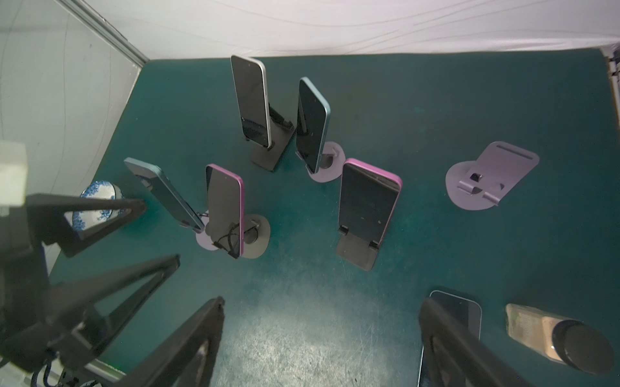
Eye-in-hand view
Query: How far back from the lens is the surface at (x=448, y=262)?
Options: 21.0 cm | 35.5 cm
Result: 35.5 cm
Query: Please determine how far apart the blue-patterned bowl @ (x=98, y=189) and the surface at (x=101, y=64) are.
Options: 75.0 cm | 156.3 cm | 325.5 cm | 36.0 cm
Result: 36.0 cm
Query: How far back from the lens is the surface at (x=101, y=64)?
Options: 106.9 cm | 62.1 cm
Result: 62.1 cm
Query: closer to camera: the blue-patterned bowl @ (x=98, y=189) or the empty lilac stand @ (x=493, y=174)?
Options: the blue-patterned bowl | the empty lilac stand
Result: the empty lilac stand
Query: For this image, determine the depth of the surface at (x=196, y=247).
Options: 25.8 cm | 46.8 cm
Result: 46.8 cm
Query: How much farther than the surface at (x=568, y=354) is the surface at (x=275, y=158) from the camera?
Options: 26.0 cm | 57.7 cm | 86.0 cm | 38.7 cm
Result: 26.0 cm
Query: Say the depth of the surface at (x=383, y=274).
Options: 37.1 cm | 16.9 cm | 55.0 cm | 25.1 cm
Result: 37.1 cm
